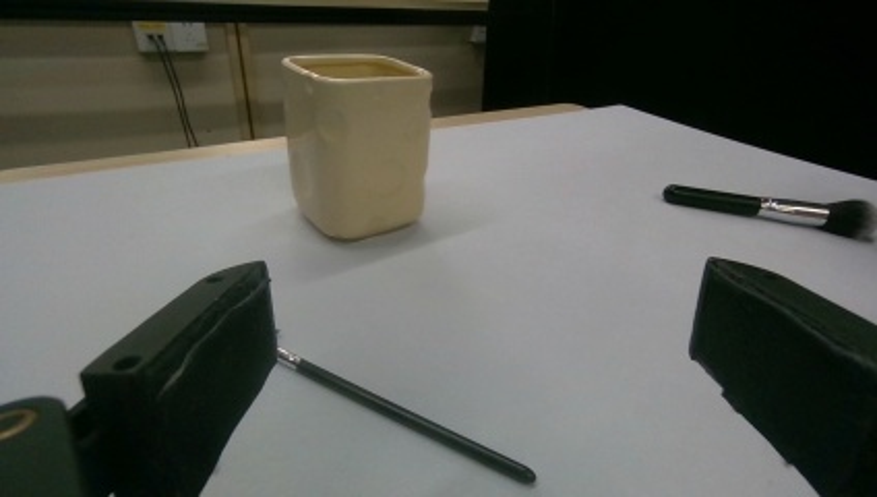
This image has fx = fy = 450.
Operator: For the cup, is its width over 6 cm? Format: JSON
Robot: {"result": true}
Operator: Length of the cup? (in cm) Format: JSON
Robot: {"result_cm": 13.6}
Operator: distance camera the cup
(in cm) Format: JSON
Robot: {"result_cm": 27.2}
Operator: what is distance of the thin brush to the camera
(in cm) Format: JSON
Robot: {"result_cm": 19.4}
